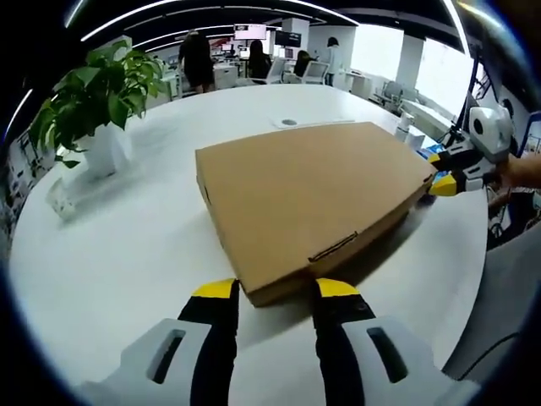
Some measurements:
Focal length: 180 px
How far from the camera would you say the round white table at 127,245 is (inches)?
Roughly 7 in from the viewpoint.
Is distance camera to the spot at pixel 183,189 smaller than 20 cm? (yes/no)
No
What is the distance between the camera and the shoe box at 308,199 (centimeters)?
Approximately 13 cm.
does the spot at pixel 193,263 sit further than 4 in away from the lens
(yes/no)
Yes
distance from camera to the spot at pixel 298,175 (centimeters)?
Somewhere near 15 cm.
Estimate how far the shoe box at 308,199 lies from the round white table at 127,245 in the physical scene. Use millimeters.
I get 252 mm.
